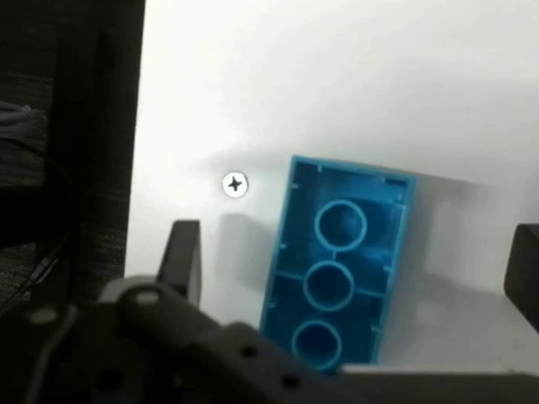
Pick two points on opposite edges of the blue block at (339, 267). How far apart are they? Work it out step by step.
Actual size ≈ 3.3 cm
Opposite edges: (273, 254), (393, 279)
Apparent size = √((393 - 273)² + (279 - 254)²) = 123 px
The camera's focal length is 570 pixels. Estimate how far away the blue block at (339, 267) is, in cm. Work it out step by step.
Depth = focal length · actual size / apparent size = 570 · 3.3 / 123 = 15.3 cm
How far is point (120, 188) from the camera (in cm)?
101.3
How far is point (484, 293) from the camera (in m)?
0.164
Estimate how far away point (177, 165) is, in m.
0.178
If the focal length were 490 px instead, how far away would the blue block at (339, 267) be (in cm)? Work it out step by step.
Depth = focal length · actual size / apparent size = 490 · 3.3 / 123 = 13.1 cm
